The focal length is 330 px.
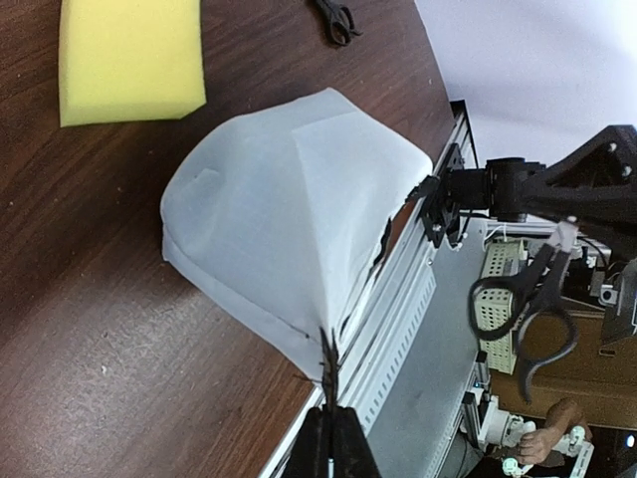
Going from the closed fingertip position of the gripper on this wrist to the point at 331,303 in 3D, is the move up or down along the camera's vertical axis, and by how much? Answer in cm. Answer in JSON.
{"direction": "up", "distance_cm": 3.5}

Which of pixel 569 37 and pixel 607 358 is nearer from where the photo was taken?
pixel 569 37

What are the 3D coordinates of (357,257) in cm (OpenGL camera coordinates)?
(1.2, -0.3, -12.9)

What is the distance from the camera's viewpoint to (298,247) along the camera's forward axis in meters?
0.117

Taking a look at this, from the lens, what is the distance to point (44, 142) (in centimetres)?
11.2

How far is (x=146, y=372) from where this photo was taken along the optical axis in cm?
15.8

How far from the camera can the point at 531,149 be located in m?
0.562

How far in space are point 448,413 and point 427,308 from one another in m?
0.309

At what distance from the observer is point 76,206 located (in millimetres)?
128

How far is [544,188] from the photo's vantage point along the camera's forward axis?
154 millimetres

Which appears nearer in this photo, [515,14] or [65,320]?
[65,320]

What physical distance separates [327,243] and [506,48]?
567mm

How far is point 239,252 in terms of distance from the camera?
0.124m

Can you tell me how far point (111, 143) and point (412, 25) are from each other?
1.483 feet

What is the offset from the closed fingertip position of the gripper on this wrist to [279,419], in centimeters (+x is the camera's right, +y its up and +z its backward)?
(-3.9, -8.2, -14.6)

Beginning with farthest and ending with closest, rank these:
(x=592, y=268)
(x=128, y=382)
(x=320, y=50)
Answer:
(x=592, y=268)
(x=320, y=50)
(x=128, y=382)

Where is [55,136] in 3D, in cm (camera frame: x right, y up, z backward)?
(-12.8, 5.3, -11.6)

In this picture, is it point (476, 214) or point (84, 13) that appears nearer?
point (84, 13)

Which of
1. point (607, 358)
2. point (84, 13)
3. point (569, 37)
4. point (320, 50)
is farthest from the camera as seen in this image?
point (607, 358)

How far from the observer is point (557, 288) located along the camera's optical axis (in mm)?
124

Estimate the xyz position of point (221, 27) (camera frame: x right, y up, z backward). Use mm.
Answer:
(-70, 146, -181)

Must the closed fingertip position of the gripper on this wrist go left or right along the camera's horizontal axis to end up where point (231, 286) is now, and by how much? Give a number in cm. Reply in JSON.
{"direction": "left", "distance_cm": 3.8}

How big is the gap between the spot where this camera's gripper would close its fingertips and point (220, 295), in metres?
0.067

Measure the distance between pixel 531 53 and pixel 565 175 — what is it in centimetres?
45.5

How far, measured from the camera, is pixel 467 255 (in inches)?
23.33

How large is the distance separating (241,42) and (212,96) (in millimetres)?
50
